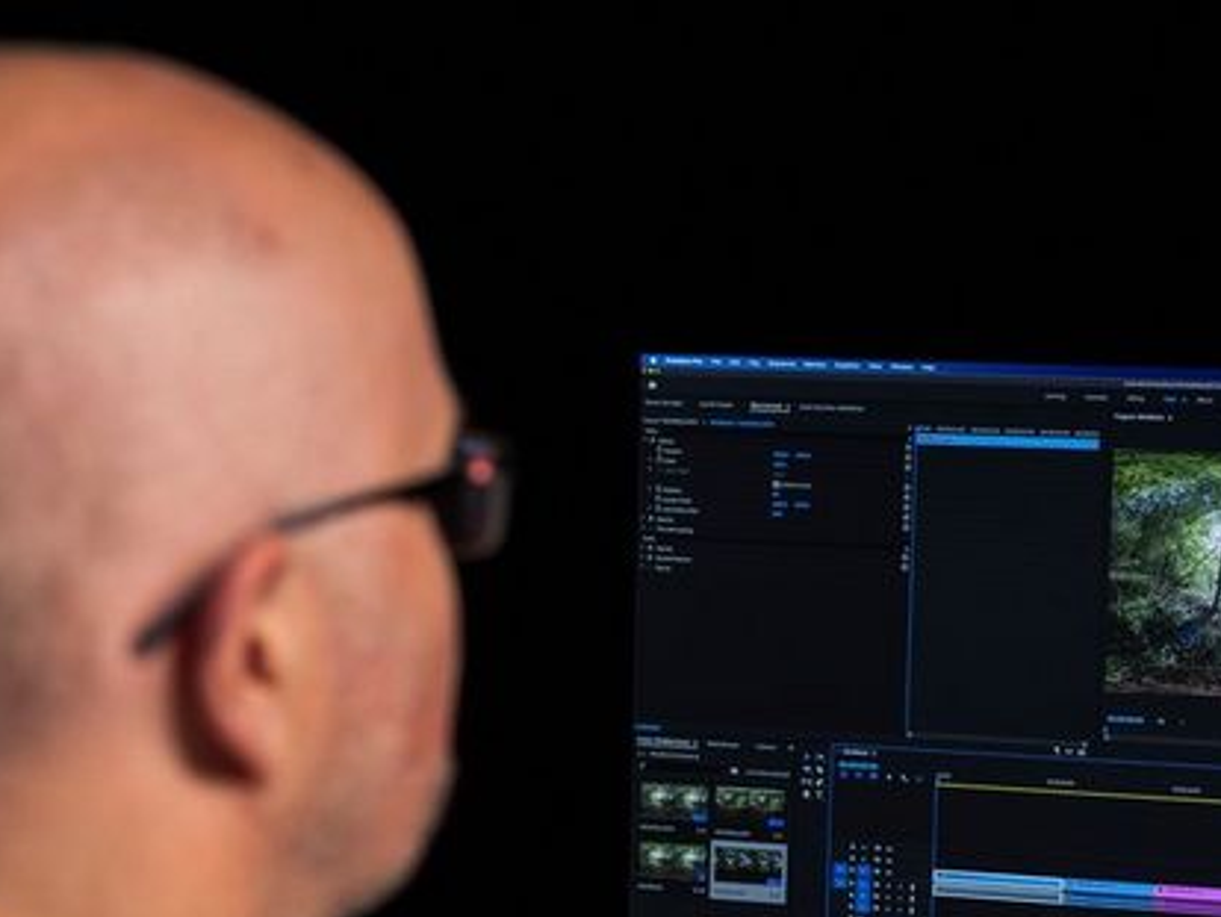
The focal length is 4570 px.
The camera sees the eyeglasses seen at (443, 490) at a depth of 1.61 m.
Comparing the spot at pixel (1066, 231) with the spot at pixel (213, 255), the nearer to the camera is the spot at pixel (213, 255).
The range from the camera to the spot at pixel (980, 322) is 2.09 m.
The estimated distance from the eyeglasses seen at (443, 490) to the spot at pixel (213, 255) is 0.15 m.
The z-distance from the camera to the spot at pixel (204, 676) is 1.49 m.
